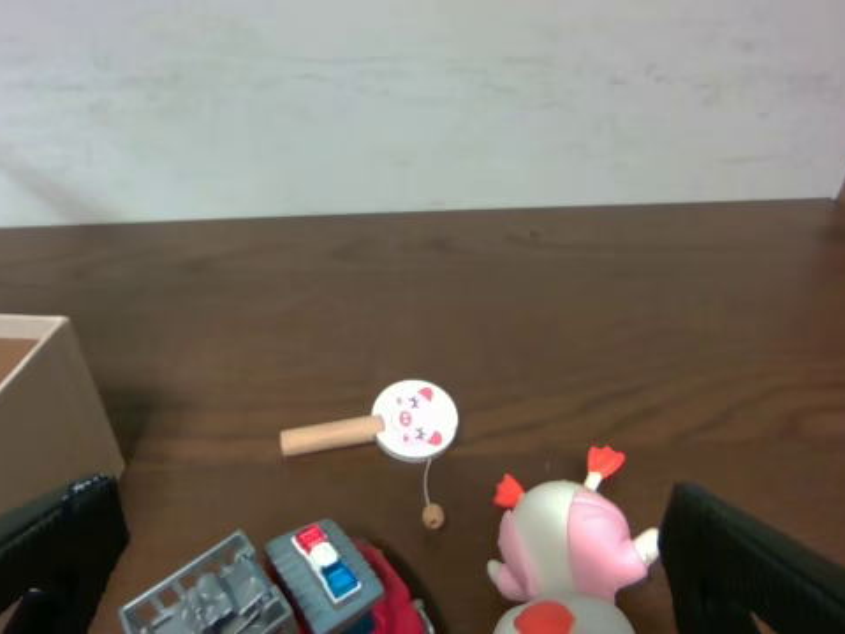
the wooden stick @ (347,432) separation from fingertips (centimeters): 23.4
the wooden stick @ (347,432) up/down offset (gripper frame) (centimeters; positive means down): 12.5
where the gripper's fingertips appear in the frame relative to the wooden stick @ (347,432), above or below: below
